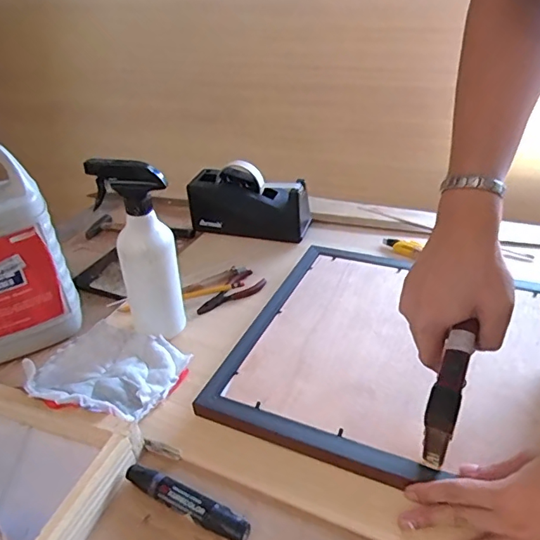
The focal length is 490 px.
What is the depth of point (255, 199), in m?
0.807
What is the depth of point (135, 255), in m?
0.564
